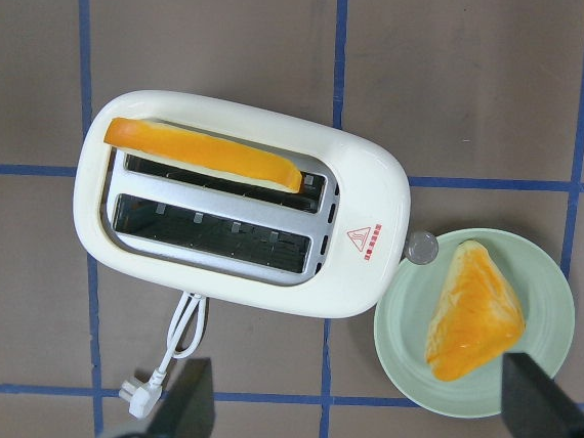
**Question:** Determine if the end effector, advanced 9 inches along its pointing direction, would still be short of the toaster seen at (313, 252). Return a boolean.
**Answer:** False

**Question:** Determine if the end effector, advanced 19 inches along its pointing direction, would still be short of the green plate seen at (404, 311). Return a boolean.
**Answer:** False

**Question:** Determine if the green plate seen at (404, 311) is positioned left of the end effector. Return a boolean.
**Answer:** False

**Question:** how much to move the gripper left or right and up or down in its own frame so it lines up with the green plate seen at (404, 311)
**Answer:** Go 7.5 centimetres right and 10.0 centimetres down.

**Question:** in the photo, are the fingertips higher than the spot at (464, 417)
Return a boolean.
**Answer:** True.

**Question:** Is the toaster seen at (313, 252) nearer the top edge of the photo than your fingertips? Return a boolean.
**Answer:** True.

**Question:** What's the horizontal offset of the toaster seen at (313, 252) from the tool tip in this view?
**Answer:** About 1.6 centimetres left.

